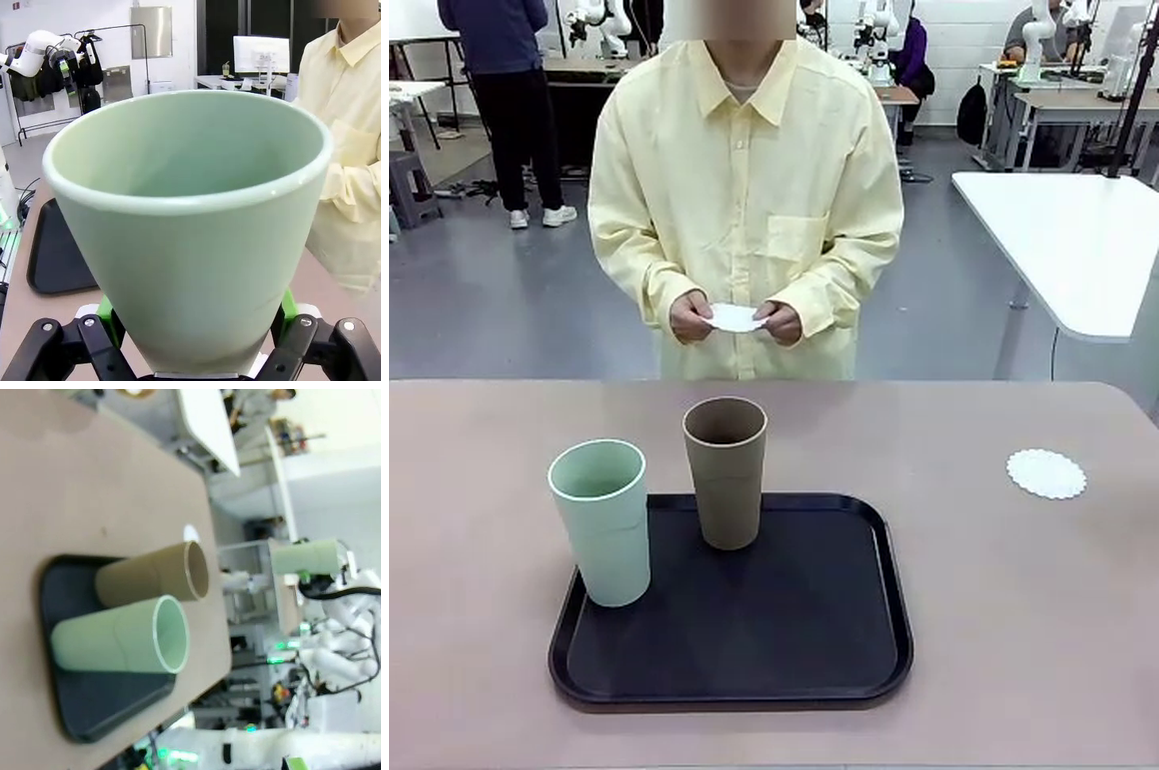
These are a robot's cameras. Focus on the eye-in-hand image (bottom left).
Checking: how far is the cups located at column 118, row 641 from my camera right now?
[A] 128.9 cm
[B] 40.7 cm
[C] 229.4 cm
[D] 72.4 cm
[B] 40.7 cm
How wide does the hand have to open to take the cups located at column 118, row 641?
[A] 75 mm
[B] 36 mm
[A] 75 mm
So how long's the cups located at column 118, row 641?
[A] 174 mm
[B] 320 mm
[A] 174 mm
